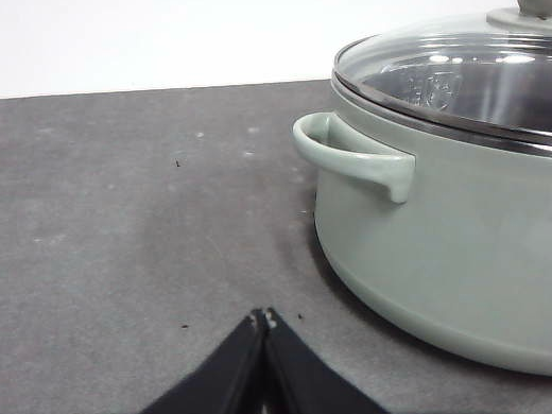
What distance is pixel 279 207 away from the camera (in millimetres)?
432

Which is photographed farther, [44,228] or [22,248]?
[44,228]

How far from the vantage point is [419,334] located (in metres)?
0.27

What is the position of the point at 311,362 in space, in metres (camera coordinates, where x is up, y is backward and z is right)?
(-0.032, -0.097, 0.007)

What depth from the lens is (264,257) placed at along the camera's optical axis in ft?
1.20

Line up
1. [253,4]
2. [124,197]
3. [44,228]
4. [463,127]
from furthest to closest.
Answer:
[253,4] → [124,197] → [44,228] → [463,127]

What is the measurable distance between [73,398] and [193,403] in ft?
0.69

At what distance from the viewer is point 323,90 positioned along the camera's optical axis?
29.25 inches

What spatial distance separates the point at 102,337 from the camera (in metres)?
0.29

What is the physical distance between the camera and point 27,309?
0.32m

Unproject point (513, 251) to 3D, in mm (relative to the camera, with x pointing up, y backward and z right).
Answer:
(-19, -213, 103)

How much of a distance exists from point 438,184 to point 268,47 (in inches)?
24.28

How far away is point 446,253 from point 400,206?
30 mm

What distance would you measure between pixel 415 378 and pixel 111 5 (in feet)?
2.17

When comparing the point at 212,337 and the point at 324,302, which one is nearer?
the point at 212,337

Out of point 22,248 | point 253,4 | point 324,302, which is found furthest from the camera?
point 253,4

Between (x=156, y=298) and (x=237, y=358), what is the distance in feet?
0.79

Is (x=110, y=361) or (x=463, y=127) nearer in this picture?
(x=463, y=127)

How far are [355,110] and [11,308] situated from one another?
0.26m

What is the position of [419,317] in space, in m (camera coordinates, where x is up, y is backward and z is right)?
(-0.059, -0.255, 0.076)

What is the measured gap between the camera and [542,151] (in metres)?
0.19

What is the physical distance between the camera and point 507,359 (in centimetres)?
24.0

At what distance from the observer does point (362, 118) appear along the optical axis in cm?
24.9
